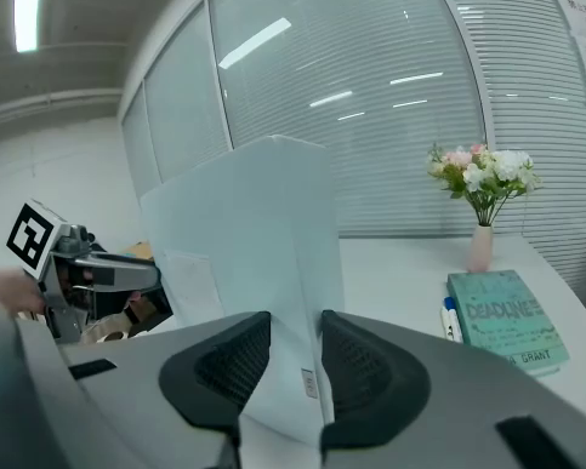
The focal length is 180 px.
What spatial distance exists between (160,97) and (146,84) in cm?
44.4

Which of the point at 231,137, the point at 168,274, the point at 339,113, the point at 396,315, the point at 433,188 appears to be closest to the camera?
the point at 168,274

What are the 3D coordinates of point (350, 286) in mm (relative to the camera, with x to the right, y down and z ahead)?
(155, 144, 484)

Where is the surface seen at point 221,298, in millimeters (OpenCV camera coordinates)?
(-52, 48, 127)

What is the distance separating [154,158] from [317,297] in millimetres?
2084

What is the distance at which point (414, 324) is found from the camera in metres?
0.311

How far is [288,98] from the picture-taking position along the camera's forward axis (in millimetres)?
694

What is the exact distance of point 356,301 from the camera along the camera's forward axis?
426mm

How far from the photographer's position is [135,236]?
84.45 inches

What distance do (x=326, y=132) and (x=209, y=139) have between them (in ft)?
2.523

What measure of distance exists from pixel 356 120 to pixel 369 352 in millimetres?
756

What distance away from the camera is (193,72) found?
0.867 metres

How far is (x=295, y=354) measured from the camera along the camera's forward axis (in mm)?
113

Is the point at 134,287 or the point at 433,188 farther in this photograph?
the point at 433,188

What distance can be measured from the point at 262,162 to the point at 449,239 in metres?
0.755

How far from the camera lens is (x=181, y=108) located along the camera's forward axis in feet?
3.410

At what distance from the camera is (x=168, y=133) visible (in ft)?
3.998

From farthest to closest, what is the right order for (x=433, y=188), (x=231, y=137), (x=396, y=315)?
(x=231, y=137) → (x=433, y=188) → (x=396, y=315)

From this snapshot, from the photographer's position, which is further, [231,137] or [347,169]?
[231,137]

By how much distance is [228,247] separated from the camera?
0.113 metres

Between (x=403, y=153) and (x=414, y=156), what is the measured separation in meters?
0.042

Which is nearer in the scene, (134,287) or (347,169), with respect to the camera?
(134,287)

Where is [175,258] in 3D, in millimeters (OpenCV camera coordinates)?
(-105, 23, 148)
